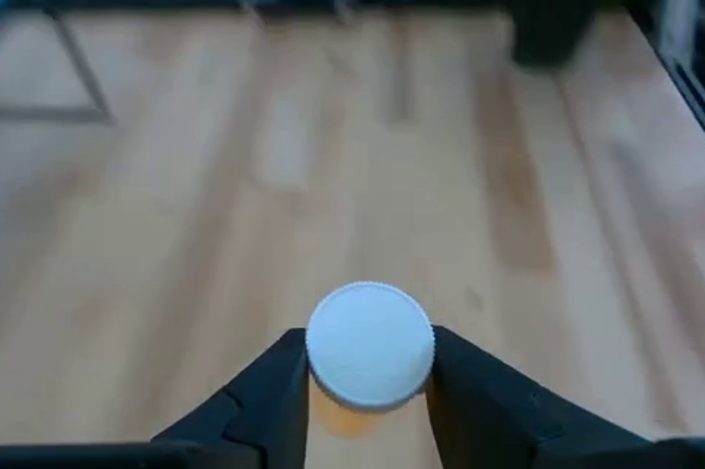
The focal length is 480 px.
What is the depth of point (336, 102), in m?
0.434
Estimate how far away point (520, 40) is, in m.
0.440
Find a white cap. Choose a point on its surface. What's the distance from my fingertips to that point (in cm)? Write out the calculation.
Where the fingertips would meet: pixel (364, 351), depth ≈ 11.0 cm
White cap: pixel (368, 335), depth ≈ 9.6 cm
Forward = object depth - fingertip depth = 9.6 - 11.0 = -1.4 cm
Right of the fingertips ≈ 0.0 cm
Down from the fingertips ≈ -0.5 cm
Distance = √(forward² + right² + down²) = √((-1.4)² + 0.0² + (-0.5)²) = 1.5 cm
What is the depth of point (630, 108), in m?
0.406
